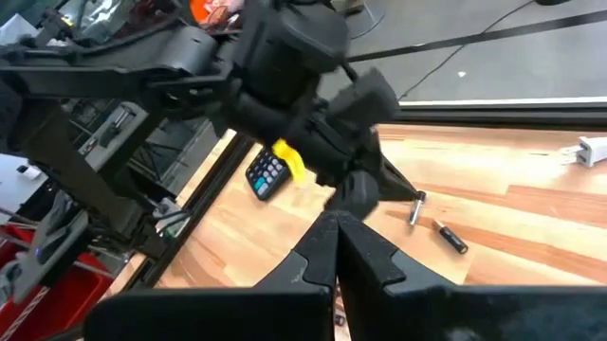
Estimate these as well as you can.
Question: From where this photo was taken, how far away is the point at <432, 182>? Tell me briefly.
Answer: 36.4 centimeters.

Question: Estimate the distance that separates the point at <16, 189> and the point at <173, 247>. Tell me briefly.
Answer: Somewhere around 230.2 centimeters.

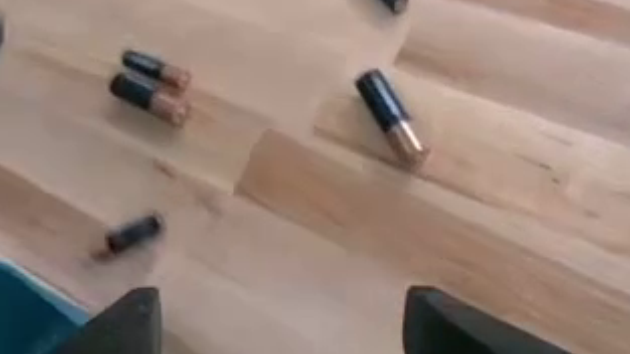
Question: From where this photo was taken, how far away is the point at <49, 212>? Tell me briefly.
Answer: 35.1 centimeters.

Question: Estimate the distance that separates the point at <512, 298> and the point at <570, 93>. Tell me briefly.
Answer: Somewhere around 9.6 centimeters.

